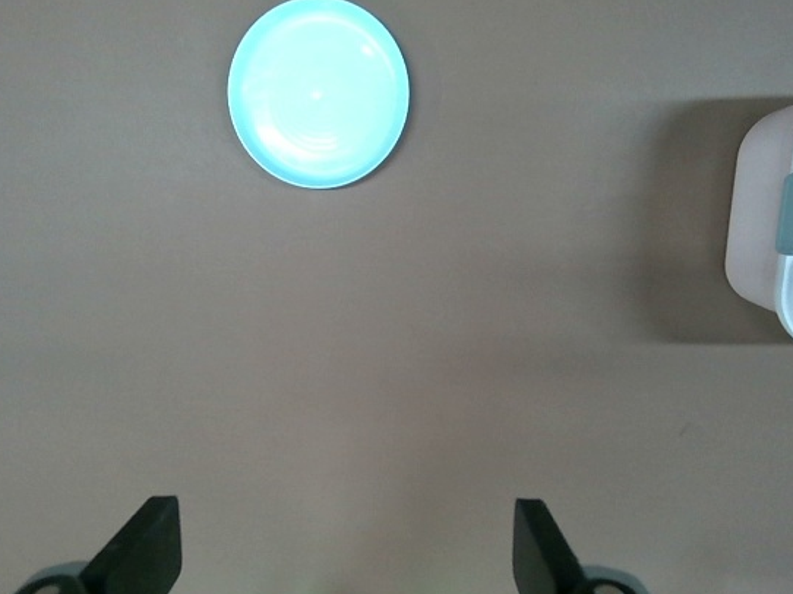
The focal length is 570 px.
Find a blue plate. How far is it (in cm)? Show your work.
Location: (316, 79)
Edge pixels: (228, 92), (408, 92)
Size in the image = 408 − 228 = 180 px
True size ≈ 18.4 cm
Depth = focal length × true size / size in the image = 570 × 18.4 / 180 = 58.3 cm
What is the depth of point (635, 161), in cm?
58.9
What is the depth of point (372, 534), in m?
0.692
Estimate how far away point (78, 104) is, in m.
0.603
